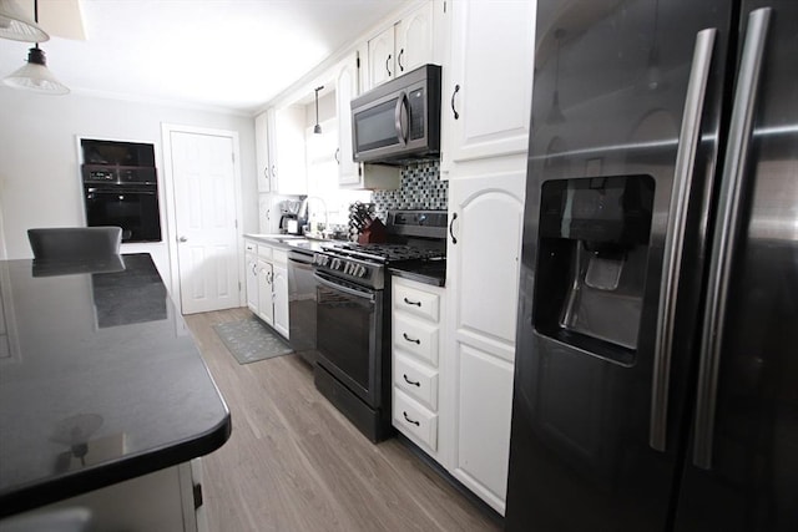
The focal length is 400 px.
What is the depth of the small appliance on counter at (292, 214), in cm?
446.5
